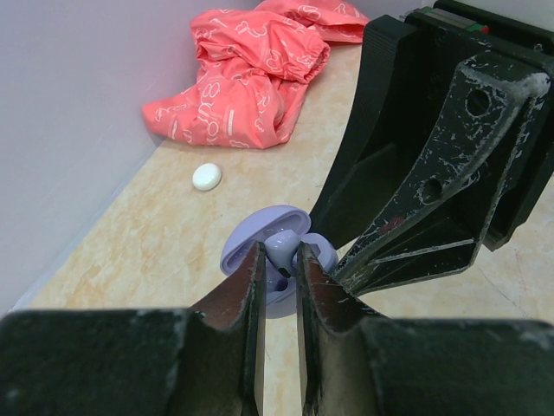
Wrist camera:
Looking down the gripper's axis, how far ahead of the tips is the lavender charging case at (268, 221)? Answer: 1.0 centimetres forward.
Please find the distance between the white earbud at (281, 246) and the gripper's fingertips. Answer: It measures 1.2 centimetres.
